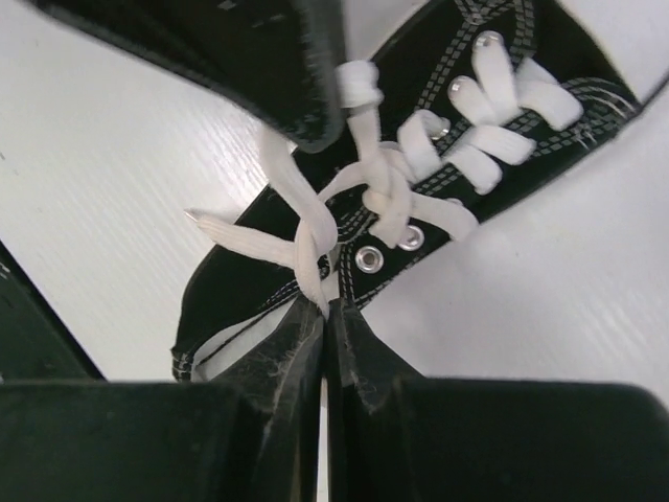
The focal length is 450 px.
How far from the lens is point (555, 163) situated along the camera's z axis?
0.539 ft

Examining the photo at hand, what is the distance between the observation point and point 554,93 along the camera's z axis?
0.145 meters

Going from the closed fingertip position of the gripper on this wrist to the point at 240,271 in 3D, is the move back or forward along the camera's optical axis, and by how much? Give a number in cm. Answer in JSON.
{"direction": "forward", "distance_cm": 4.4}

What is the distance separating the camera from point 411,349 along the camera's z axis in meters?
0.222

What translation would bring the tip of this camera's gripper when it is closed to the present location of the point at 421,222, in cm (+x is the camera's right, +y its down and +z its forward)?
(3.3, -2.8, 0.7)

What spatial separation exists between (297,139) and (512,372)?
16.0cm

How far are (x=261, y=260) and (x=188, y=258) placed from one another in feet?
0.212

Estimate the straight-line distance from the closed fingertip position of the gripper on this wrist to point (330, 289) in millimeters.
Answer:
16

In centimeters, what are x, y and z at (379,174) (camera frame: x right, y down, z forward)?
(1.5, -2.5, 14.8)

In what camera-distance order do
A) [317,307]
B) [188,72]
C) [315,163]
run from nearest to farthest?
[188,72], [317,307], [315,163]

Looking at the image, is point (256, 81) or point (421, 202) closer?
point (256, 81)

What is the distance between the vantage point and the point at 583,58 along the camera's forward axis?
0.147 metres

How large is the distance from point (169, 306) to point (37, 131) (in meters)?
0.119

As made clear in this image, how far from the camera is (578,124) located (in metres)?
0.154

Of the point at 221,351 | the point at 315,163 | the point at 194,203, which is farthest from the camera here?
the point at 194,203

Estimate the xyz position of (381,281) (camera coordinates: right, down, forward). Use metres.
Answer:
(0.017, 0.011, 0.164)

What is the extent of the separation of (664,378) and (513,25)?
167mm

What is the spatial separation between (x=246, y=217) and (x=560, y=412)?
0.171 metres

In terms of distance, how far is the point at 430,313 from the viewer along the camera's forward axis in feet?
0.710

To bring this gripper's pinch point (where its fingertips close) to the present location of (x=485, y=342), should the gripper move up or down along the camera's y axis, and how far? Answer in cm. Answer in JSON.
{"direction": "down", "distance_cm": 2.6}

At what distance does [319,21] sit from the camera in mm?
92

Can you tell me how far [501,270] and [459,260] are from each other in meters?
0.019

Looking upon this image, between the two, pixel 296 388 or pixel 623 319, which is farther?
pixel 623 319

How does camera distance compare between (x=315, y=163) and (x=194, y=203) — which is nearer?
(x=315, y=163)

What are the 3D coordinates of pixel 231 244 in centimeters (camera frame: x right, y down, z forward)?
(-4.4, -0.3, 19.2)

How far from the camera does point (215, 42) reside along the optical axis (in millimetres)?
100

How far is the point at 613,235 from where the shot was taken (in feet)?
0.638
